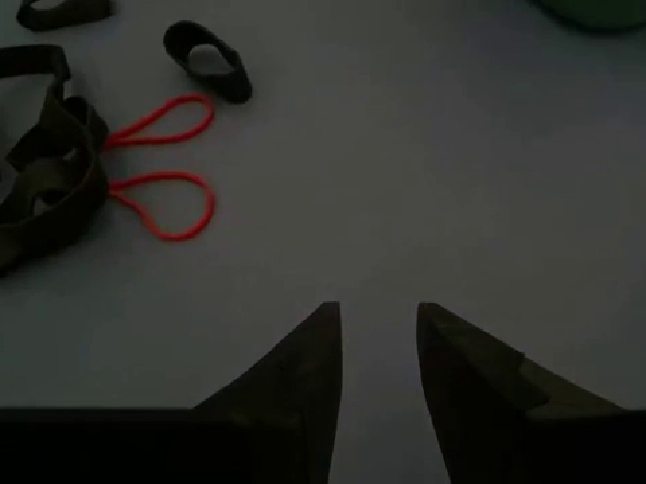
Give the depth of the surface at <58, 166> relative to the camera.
185 mm.

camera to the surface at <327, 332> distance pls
85 mm.

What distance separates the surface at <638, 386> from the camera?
141 mm.

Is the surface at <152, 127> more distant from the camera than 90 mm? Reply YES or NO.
YES.

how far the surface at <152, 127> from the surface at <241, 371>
138 mm.

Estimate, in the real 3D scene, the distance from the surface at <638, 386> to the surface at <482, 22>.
196 mm.

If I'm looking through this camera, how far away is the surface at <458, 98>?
212 mm.

